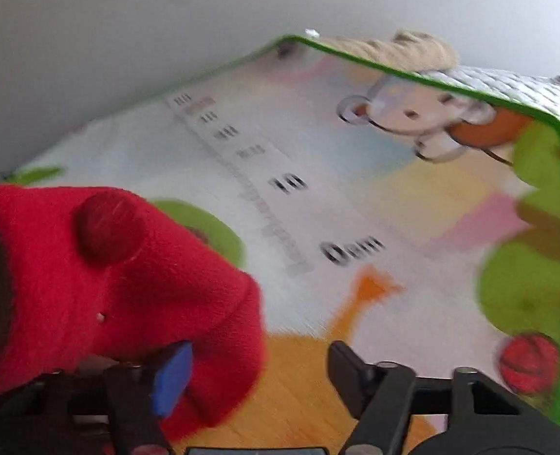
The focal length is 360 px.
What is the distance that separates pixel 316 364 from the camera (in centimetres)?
19.5

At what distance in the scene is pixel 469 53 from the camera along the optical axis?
0.895m

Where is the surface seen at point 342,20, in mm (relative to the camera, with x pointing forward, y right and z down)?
(855, 171, -554)

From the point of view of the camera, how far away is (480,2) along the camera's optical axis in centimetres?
79.8

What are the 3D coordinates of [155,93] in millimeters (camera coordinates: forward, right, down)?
(939, -341, -382)

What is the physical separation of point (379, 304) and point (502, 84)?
2.411 feet

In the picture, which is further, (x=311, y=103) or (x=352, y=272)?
(x=311, y=103)

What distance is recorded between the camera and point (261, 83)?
628 millimetres

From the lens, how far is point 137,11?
79.8 centimetres

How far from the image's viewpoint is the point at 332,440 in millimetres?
156

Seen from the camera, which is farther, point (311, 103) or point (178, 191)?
point (311, 103)

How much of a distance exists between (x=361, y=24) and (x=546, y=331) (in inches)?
36.41

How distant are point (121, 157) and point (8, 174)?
31.28 inches

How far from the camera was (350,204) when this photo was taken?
0.311m

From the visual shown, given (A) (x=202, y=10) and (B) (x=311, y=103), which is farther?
(A) (x=202, y=10)

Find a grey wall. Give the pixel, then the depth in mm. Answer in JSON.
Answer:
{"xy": [57, 30], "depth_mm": 783}

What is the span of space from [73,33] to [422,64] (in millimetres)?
891

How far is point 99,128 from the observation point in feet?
2.579
